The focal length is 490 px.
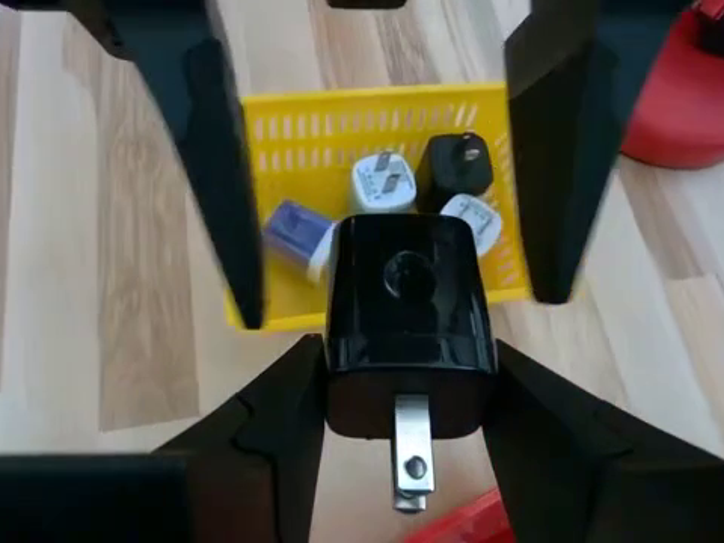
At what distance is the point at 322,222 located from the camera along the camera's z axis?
0.239 m

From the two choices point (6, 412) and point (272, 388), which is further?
point (6, 412)

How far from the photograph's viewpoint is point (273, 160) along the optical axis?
0.263 metres

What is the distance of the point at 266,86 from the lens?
30.2 cm

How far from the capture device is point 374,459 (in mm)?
236

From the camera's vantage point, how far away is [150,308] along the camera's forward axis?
24.7 centimetres

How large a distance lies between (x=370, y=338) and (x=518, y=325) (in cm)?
20.2

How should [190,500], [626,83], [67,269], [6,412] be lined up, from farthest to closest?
[67,269] → [6,412] → [626,83] → [190,500]

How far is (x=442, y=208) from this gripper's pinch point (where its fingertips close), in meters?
0.157

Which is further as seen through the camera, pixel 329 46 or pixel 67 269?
pixel 329 46

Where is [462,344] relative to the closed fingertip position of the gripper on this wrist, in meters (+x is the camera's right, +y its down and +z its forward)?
(0.008, -0.007, -0.025)

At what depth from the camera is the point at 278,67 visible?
30.8 centimetres

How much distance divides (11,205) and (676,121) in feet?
1.259

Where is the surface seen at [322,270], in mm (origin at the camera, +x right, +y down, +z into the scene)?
(-19, 0, 237)

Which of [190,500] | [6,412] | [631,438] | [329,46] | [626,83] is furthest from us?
[329,46]

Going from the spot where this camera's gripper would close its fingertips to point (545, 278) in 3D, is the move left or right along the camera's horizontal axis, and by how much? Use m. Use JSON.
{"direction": "right", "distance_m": 0.030}

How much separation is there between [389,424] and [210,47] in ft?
0.252

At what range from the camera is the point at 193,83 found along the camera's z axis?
85mm

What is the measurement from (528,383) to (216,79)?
7.5 centimetres

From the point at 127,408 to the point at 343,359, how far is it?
0.618 ft

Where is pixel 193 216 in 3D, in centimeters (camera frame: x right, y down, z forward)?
(-9.2, -3.0, 26.7)

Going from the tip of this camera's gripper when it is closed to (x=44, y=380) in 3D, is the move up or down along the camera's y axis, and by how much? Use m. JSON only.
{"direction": "down", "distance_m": 0.033}

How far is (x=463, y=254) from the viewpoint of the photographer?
0.097 m

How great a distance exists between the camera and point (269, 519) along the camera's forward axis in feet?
0.193

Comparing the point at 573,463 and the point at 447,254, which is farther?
the point at 447,254

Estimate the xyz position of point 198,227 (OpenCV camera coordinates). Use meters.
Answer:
(-0.089, -0.024, 0.265)

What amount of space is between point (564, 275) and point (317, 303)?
0.553 feet
